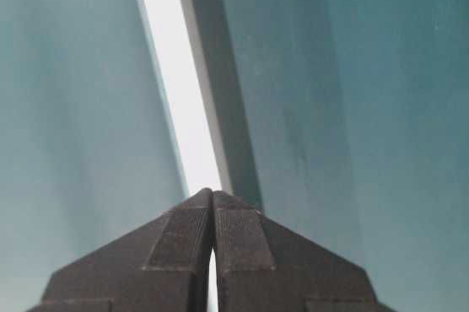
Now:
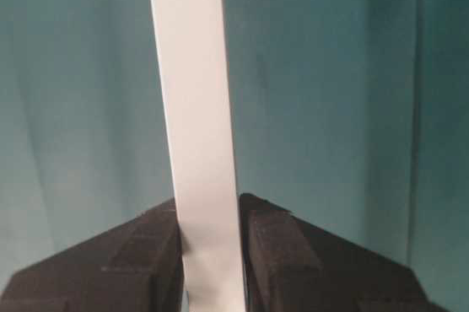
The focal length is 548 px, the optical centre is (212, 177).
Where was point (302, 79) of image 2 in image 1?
[354, 137]
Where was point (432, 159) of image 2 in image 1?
out of view
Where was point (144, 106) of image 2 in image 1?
[116, 202]
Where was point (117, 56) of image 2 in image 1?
[66, 133]
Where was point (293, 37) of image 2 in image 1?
[333, 73]
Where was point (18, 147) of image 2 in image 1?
out of view
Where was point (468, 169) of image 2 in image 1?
out of view
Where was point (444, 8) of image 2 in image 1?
out of view
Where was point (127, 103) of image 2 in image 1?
[90, 199]
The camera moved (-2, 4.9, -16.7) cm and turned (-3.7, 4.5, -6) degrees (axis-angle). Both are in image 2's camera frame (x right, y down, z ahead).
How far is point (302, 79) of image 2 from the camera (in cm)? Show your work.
In image 1: (354, 137)
Lens distortion: small
Corrected for the turn = (354, 137) rotated by (3.7, -4.5, 6) degrees = (315, 115)
Parallax in y = 115 − 79 = 36 px
Pixels from centre = 115 − 177 = -62 px
Depth = (focal length × move down − pixels from centre × move ahead) / parallax = (548 × 4.9 − (-62) × (-16.7)) / 36 = (2685.2 − 1035.4) / 36 = 1649.8 / 36 = 45.8 cm
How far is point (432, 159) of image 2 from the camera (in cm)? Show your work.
In image 1: out of view, so can't triangulate
Depth ≈ 44.1 cm
